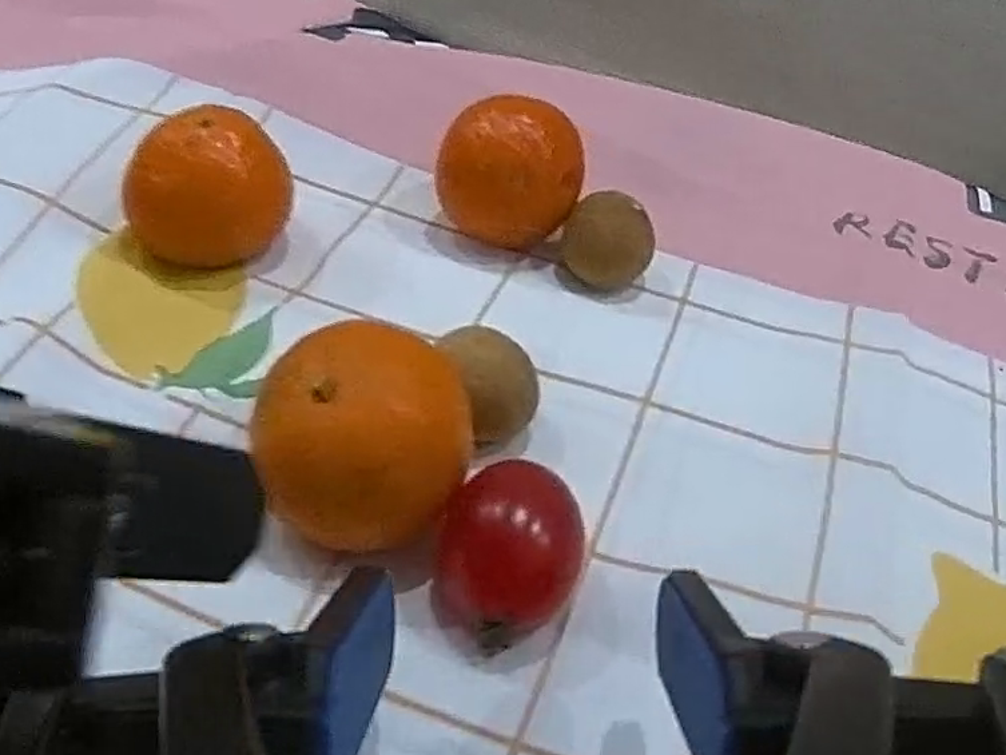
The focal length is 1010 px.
[request] Does the photo show a checked cloth?
[reply] yes
